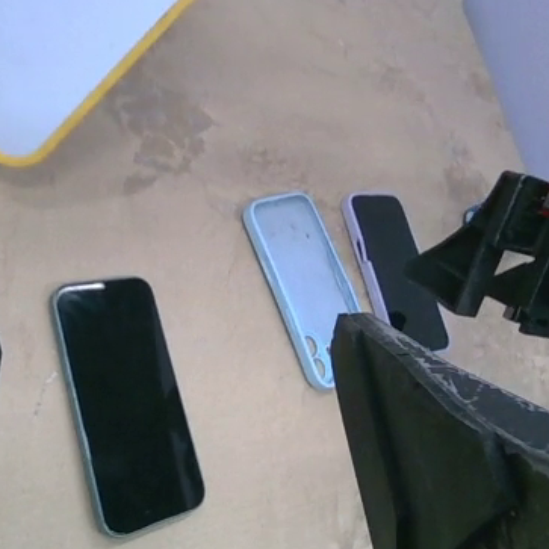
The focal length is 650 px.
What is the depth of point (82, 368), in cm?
37.9
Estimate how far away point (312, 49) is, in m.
0.65
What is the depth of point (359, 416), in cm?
13.6
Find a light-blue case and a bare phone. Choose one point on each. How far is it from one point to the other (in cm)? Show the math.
Light-blue case: at (288, 233), depth ≈ 52.1 cm
Bare phone: at (118, 369), depth ≈ 39.1 cm
Gap across the image ≈ 14.3 cm
Depth gap = 52.1 - 39.1 = 13.0 cm
Distance = sqrt(gap across the image^2 + depth gap^2) = sqrt(14.3^2 + 13.0^2) = 19.3 cm
